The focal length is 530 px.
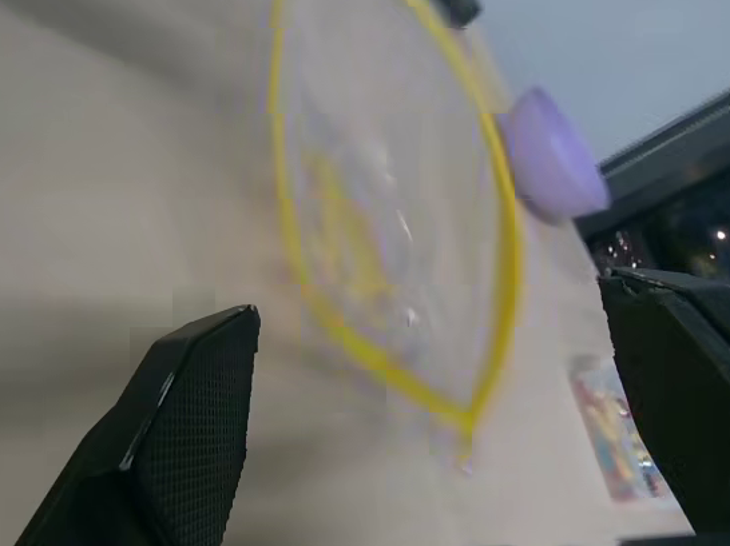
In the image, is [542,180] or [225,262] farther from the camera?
[542,180]

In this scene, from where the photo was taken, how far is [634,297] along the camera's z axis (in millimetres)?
83

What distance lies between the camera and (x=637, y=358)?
83mm

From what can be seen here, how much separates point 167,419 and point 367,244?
0.640ft

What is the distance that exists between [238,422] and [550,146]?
1.386ft

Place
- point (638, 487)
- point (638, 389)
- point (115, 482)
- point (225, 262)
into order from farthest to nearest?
1. point (638, 487)
2. point (225, 262)
3. point (638, 389)
4. point (115, 482)

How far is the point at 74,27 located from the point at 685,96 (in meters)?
0.685

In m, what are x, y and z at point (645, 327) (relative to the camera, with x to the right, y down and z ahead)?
(0.043, 0.008, 0.079)

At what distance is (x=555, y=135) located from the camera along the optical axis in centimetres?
44.8

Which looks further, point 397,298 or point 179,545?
point 397,298

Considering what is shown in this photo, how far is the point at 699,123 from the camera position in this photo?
0.610 m

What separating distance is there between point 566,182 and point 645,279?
0.388 m

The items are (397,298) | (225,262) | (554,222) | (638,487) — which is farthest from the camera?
(554,222)

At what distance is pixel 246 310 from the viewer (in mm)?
102

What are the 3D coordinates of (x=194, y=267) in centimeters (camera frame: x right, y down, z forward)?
(-5.5, -0.2, 17.2)

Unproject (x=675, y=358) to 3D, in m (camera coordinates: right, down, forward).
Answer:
(0.043, 0.012, 0.071)

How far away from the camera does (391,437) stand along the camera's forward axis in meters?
0.208

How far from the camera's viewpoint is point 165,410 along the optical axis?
0.066 meters

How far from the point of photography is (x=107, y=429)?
65 mm

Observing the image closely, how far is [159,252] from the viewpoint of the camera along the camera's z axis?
0.541 feet

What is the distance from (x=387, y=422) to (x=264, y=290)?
0.237ft

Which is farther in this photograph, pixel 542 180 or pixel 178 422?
pixel 542 180

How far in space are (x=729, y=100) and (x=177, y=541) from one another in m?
0.725
